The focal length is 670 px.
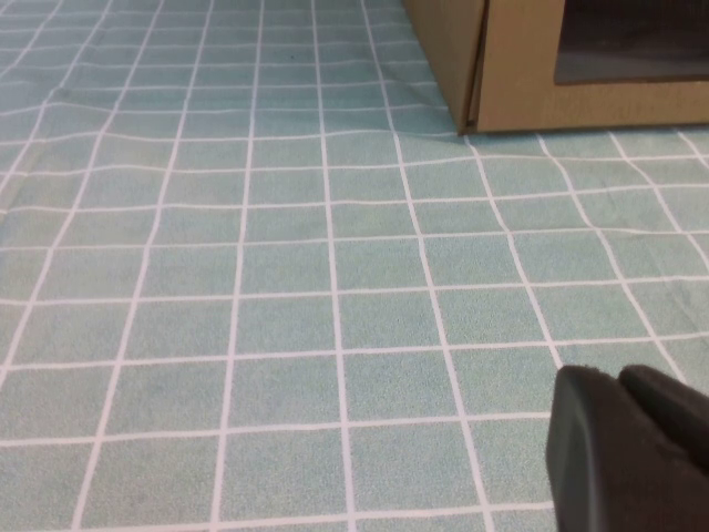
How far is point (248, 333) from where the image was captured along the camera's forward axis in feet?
0.997

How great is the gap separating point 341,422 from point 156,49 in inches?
15.76

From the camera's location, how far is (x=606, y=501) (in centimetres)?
7.5

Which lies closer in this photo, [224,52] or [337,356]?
[337,356]

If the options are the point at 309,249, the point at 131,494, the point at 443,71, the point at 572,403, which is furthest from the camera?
the point at 443,71

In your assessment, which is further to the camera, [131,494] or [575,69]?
[575,69]

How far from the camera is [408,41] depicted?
563mm

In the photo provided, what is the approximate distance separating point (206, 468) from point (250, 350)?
0.060 meters

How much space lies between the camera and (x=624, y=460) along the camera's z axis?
8.4cm

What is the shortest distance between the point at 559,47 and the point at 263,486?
322 mm

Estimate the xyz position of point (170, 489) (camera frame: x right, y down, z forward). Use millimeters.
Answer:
(-64, 78, 244)

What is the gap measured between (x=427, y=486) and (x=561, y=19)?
11.21 inches

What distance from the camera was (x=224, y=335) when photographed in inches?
11.91

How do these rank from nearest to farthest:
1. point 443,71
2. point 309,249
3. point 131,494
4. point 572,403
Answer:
point 572,403, point 131,494, point 309,249, point 443,71

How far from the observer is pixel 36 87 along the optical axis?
0.490m

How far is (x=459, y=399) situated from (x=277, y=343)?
83 millimetres

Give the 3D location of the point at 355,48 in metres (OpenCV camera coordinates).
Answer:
(0.006, -0.186, 0.552)

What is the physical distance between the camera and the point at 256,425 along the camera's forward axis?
0.871 ft

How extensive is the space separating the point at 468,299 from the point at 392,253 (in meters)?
0.049

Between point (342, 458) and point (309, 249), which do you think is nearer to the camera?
point (342, 458)

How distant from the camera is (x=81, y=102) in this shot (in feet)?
1.551

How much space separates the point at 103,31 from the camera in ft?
1.881

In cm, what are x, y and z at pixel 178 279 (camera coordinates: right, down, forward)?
(-8.3, 0.3, 33.1)
